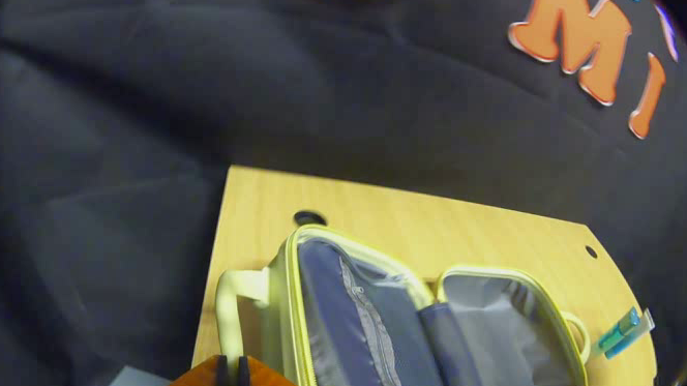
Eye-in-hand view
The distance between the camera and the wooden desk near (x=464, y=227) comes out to 66.6 cm.
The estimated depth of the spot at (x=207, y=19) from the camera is 38.4 cm.
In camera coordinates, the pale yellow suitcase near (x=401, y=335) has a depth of 32.7 cm.
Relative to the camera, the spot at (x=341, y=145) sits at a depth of 59.3 cm.
